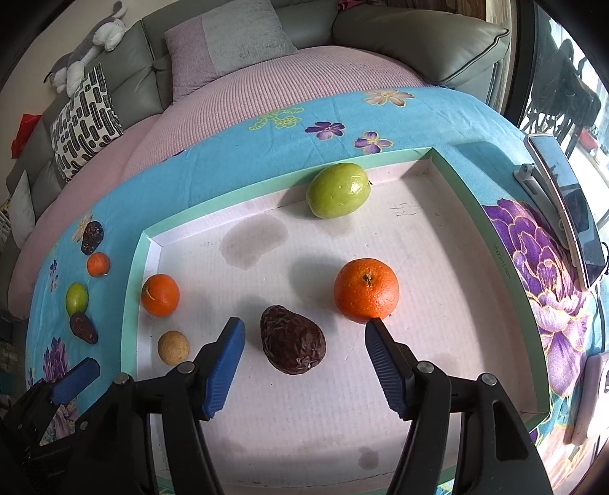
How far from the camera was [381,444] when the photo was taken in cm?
10.4

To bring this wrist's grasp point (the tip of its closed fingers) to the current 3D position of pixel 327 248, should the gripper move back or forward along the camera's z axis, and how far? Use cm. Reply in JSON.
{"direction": "forward", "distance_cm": 4.4}

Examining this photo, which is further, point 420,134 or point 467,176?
point 420,134

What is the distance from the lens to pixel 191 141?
0.35 meters

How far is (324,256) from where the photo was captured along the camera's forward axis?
171 millimetres

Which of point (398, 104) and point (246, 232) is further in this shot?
point (398, 104)

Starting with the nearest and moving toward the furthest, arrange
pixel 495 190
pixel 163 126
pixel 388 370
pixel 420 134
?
pixel 388 370 → pixel 495 190 → pixel 420 134 → pixel 163 126

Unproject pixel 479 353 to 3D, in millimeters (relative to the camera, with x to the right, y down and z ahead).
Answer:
(117, 60, 113)

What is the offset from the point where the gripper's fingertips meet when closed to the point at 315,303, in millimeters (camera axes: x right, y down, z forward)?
(7, -9, 27)

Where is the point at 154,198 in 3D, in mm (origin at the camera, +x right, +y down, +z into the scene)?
(-207, -88, 269)

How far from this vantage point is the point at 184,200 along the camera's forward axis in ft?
0.81

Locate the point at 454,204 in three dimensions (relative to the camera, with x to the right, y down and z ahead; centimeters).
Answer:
(12.6, -4.8, 16.1)

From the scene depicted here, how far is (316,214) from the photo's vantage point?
0.17 metres

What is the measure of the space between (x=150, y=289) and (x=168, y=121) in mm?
505

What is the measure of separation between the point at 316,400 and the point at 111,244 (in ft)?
1.10

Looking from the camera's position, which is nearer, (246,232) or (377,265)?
(377,265)

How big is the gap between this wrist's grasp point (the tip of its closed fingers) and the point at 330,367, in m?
0.03

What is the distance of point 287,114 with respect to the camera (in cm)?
28.7

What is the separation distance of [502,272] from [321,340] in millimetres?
133

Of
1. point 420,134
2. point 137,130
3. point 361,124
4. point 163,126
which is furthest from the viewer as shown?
point 137,130

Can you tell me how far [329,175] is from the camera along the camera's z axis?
0.16 metres

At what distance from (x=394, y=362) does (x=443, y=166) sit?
0.557 feet

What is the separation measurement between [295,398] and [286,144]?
254mm

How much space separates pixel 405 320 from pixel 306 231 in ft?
0.33

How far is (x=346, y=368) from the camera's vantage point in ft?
0.43

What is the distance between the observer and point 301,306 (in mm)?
157

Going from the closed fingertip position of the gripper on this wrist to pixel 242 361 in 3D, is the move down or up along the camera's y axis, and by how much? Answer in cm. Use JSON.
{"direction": "down", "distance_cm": 3.2}
